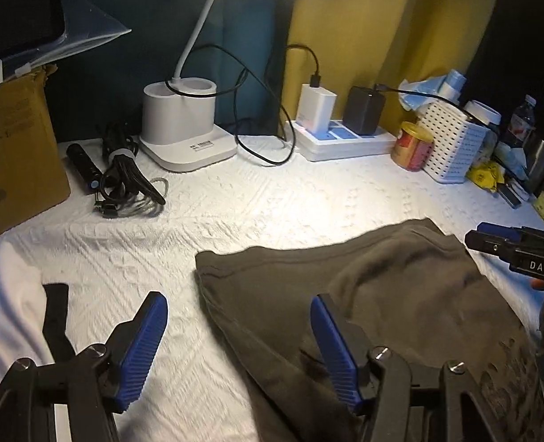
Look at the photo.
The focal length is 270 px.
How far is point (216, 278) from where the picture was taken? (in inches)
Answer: I'd say 7.0 inches.
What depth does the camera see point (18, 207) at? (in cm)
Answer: The depth is 16.1 centimetres.
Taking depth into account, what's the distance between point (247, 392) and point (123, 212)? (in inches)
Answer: About 6.8 inches.
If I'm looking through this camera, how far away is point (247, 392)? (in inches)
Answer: 5.4 inches from the camera.
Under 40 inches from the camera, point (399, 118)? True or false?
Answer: true
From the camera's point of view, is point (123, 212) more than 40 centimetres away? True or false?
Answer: false
